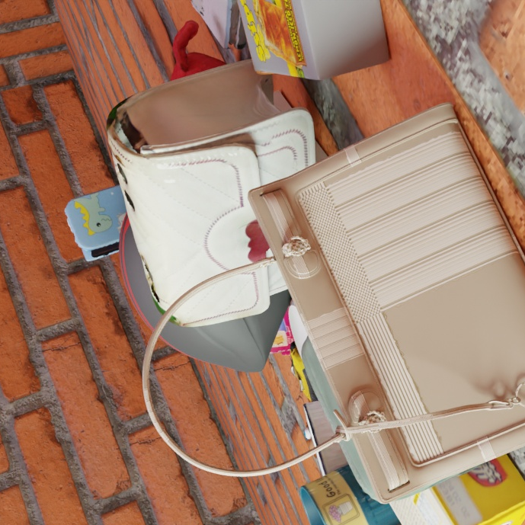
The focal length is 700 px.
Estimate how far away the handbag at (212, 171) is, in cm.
55.5
